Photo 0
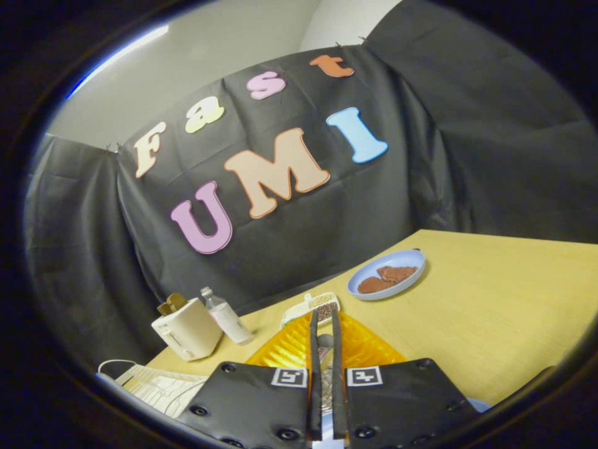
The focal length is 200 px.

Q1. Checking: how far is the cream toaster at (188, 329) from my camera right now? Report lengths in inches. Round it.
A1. 16 inches

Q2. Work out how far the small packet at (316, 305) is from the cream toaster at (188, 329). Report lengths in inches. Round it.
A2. 14 inches

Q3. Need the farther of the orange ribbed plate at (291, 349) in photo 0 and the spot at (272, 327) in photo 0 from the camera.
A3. The spot at (272, 327) in photo 0

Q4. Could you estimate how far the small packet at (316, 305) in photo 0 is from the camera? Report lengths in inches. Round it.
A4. 18 inches

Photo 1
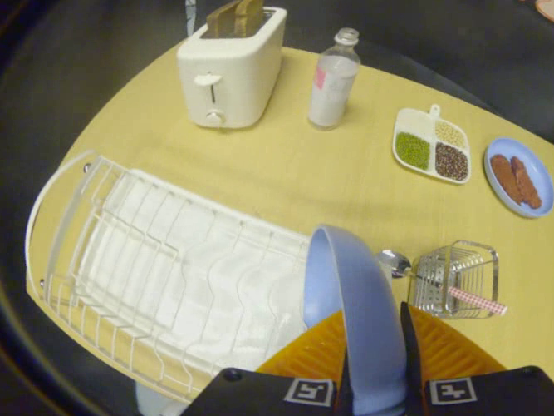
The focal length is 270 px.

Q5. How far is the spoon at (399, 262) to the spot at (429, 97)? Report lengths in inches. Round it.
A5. 18 inches

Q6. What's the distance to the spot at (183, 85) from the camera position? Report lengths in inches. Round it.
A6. 14 inches

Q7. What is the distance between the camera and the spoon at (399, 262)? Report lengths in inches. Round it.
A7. 13 inches

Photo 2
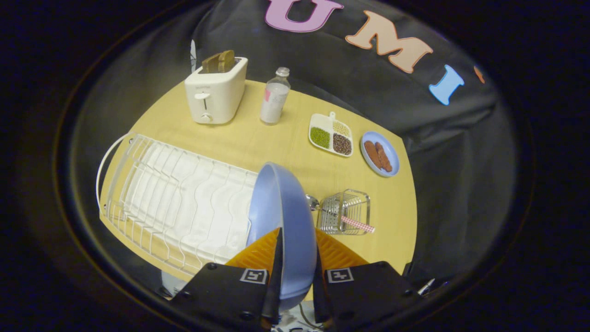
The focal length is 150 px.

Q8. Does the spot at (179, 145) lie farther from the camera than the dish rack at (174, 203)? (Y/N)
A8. Y

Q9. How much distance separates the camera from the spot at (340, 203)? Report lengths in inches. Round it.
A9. 11 inches

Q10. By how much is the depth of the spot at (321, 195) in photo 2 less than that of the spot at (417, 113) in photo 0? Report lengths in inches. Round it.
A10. 12 inches

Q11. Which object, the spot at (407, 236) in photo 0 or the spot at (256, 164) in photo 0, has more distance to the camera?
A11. The spot at (256, 164) in photo 0

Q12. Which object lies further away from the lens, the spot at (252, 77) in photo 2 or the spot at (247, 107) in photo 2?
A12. The spot at (252, 77) in photo 2

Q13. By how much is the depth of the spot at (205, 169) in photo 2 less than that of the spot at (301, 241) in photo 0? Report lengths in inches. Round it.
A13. 21 inches

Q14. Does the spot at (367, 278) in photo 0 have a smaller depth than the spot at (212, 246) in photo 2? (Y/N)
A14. N

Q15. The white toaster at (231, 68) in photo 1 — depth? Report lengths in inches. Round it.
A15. 13 inches

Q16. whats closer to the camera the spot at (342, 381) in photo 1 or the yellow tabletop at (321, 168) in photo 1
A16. The spot at (342, 381) in photo 1

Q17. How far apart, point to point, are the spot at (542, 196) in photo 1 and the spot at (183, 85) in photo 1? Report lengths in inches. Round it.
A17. 29 inches

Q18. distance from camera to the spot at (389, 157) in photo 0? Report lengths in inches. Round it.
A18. 29 inches

